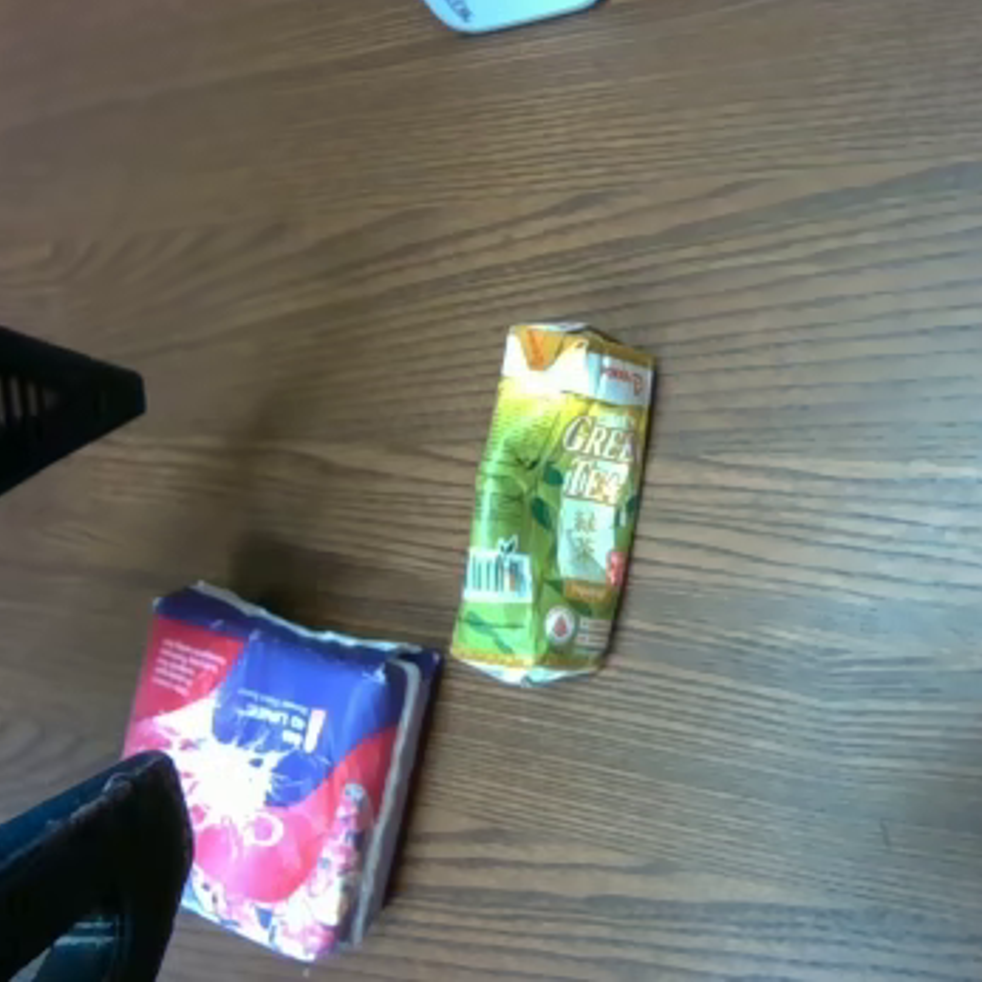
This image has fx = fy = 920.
* **the green packet at 556,516 L/R of the jaws:** Left
* **the green packet at 556,516 axial distance ahead of gripper:** 24 centimetres
